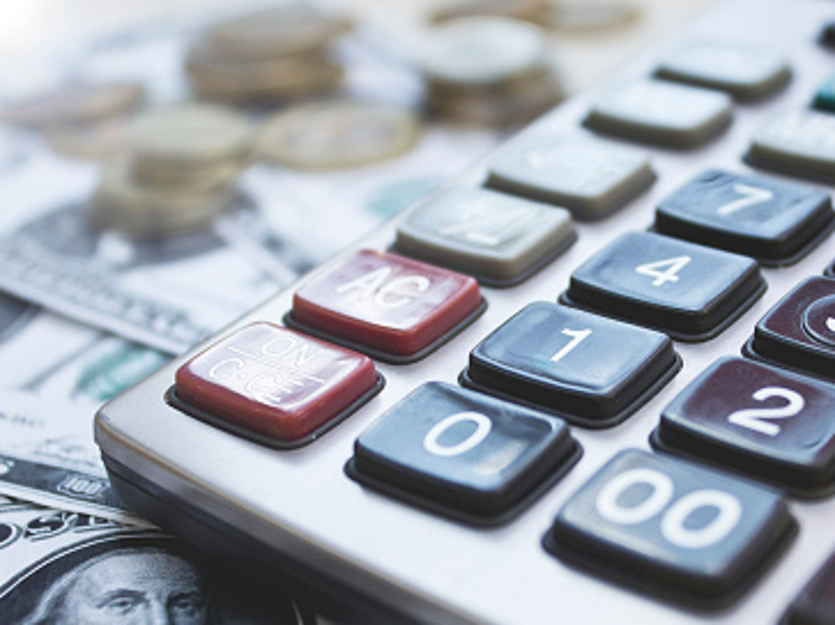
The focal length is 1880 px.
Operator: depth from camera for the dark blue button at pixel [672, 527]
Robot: Roughly 14.4 cm from the viewpoint.
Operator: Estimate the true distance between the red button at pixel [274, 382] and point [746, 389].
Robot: I'd say 4.0 cm.
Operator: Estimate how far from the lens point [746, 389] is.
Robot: Roughly 15.6 cm from the viewpoint.
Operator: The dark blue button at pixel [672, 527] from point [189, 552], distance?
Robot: Estimated: 4.5 cm.
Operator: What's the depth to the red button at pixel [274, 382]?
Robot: 16.1 cm, roughly.
